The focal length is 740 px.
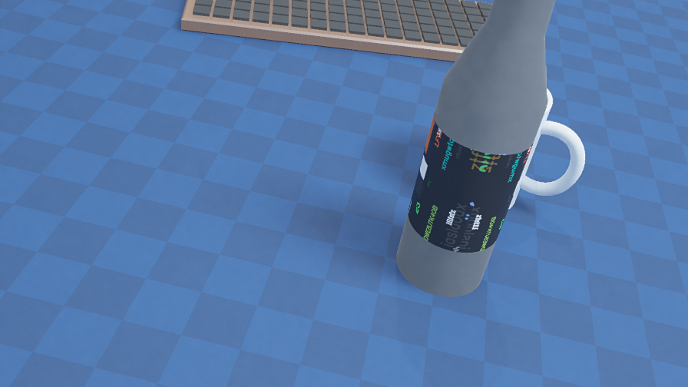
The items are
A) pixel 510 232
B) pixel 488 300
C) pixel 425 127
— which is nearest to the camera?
pixel 488 300

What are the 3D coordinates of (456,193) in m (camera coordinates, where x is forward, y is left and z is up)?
(0.429, -0.066, 0.000)

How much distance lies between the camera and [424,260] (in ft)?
1.533

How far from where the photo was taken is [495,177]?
41.9 centimetres

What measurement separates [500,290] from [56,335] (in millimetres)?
277

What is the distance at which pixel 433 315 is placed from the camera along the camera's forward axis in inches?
18.28

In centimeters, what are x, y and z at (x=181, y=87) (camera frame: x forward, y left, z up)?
(62.7, 13.8, 9.0)

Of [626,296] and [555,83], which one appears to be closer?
[626,296]

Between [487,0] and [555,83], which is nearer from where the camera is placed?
[555,83]

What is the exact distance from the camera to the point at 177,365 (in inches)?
15.97

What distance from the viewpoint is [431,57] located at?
736 millimetres

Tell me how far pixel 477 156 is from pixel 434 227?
0.198 feet

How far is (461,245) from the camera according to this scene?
17.75 inches

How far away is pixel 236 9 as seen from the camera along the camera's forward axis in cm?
72.4

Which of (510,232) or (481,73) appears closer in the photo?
(481,73)

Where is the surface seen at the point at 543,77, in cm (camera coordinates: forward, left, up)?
(39.8, -10.8, 6.3)

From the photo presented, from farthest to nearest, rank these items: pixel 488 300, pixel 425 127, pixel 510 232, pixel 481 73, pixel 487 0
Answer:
1. pixel 487 0
2. pixel 425 127
3. pixel 510 232
4. pixel 488 300
5. pixel 481 73

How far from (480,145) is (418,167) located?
18.3 cm

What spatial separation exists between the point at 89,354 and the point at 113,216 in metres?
0.115

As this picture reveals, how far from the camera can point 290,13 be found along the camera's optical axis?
74.0 cm

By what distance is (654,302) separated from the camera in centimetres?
50.6

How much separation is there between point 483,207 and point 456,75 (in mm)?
81

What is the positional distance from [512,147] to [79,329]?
0.263m
